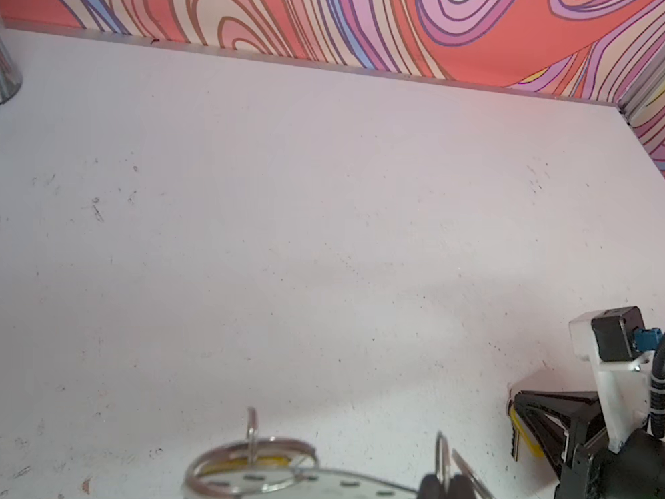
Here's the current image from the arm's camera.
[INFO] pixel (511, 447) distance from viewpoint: 38 cm
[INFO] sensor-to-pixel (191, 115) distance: 51 cm
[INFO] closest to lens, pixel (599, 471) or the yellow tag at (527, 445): pixel (599, 471)
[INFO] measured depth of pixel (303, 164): 51 cm
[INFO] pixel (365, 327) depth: 42 cm
